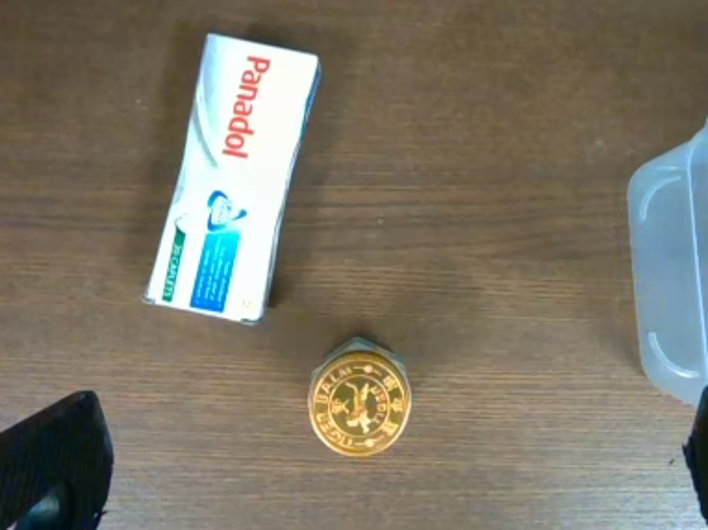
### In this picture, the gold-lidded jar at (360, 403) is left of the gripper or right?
Left

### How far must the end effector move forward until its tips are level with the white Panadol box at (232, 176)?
16.7 cm

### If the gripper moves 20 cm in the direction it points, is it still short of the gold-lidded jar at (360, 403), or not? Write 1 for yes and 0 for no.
0

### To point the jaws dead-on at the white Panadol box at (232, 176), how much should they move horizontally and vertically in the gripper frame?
Left: 7.4 cm, down: 2.9 cm

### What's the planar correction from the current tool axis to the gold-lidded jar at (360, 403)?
Left: 1.7 cm, down: 9.5 cm

